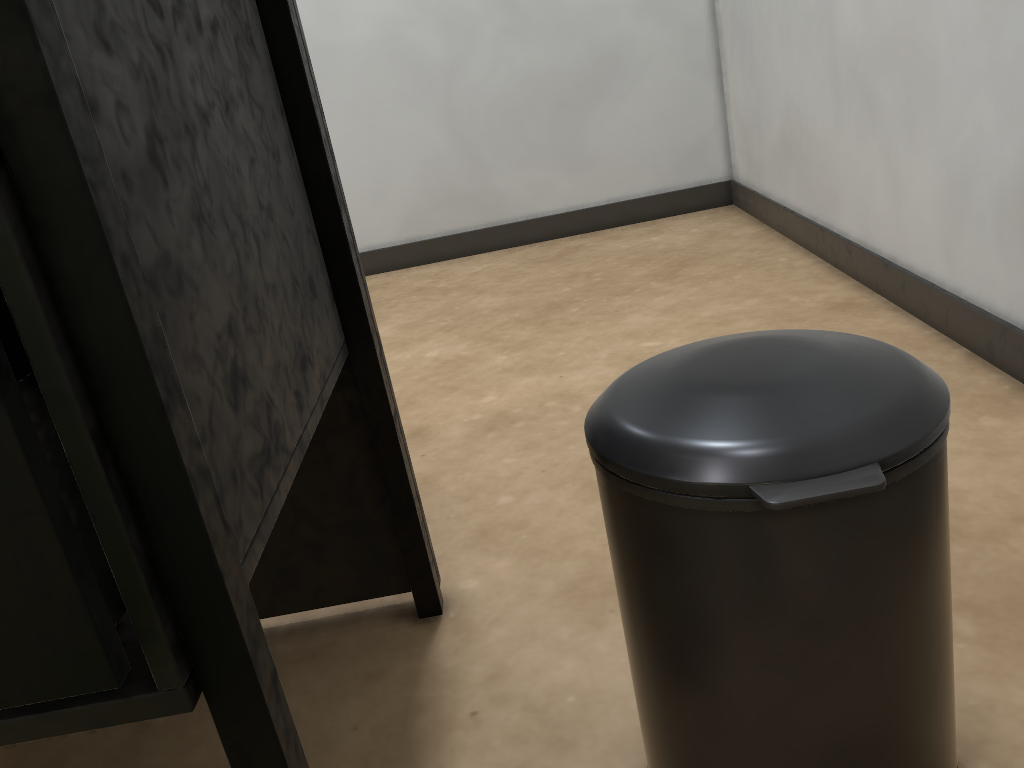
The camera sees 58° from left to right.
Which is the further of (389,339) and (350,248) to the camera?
(389,339)

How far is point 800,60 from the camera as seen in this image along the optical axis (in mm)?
2165

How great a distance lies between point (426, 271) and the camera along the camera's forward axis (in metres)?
2.97

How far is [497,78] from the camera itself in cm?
288.8

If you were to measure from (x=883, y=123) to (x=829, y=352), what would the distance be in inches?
51.86

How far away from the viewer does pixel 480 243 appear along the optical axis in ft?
10.01

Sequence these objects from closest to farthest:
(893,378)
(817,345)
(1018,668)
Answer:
(893,378)
(817,345)
(1018,668)

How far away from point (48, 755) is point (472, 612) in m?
0.49

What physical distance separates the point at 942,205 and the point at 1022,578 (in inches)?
32.21

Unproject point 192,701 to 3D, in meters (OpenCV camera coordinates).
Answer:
(-0.161, 0.160, 0.469)

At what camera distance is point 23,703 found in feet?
1.45

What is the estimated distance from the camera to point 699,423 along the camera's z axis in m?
0.59

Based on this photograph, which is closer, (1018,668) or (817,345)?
(817,345)

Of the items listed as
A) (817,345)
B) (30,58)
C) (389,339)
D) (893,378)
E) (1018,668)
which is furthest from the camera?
(389,339)

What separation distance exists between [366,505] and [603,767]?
1.379 feet

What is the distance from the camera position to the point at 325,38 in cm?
283.3

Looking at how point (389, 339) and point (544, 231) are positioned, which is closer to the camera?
point (389, 339)

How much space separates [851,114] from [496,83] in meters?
1.29

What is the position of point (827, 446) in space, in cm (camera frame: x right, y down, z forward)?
(18.8, 3.7, 55.4)

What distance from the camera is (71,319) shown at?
0.41m

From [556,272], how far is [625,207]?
1.747ft

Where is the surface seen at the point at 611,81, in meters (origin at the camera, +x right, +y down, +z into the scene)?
(0.311, -0.945, 2.902)

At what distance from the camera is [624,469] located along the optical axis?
23.83 inches
